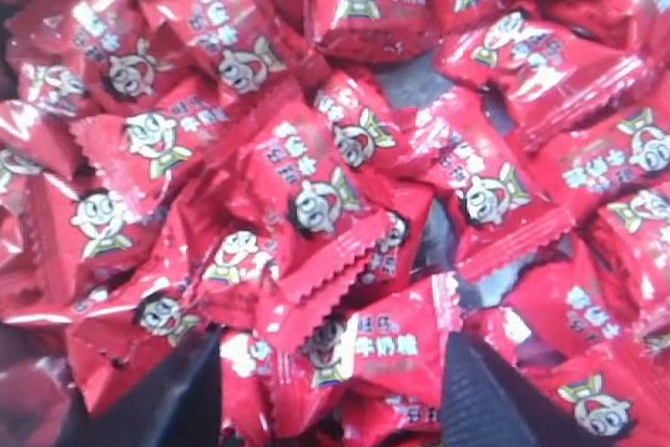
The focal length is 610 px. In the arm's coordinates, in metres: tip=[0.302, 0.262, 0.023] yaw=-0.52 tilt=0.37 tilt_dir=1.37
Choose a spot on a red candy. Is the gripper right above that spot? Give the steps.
Red candy: at (367, 21)
Going straight down, the gripper lands at: (339, 359)
Offset right in the picture ~ 0.004 m
Offset up in the picture ~ 0.075 m
Picture right, in the arm's axes = (cos(yaw), sin(yaw)) = (cos(-0.52), sin(-0.52)) = (0.868, -0.497)
Picture up, in the arm's axes = (-sin(yaw), cos(yaw)) = (0.497, 0.868)
Move = offset right * picture right + offset up * picture up = 0.004 * (0.868, -0.497) + 0.075 * (0.497, 0.868) = (0.041, 0.063) m
Goal = tip + move = (0.302, 0.262) + (0.041, 0.063) = (0.343, 0.325) m
Length of the move = sqrt(0.041**2 + 0.063**2) = 0.075 m
Lined up (within 0.02 m)? 0.075 >= 0.02, so no
